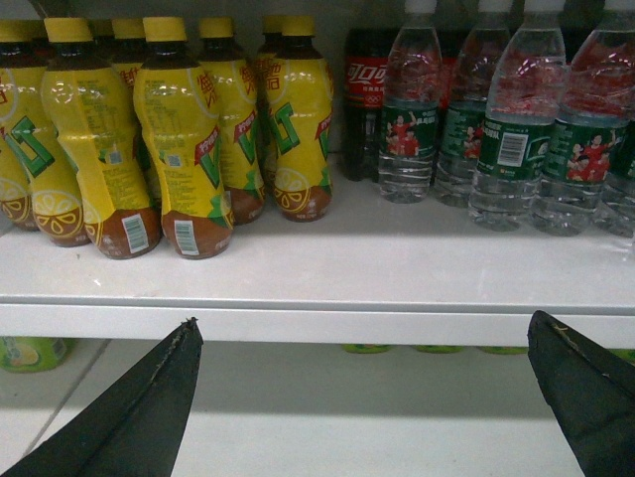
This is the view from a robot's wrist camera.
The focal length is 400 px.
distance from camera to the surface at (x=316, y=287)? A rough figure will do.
roughly 353 mm

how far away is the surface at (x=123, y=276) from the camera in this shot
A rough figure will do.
roughly 367 mm

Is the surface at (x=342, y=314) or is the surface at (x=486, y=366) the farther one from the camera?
the surface at (x=486, y=366)

